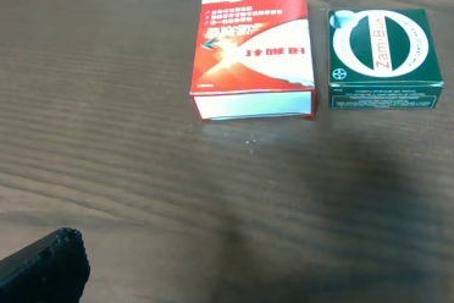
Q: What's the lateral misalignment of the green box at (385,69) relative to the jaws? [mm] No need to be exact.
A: Should be 70 millimeters right.
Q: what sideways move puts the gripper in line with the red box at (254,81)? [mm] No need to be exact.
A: From here, 5 millimeters left.
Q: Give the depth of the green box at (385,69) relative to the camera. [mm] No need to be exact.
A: Maybe 227 millimeters.
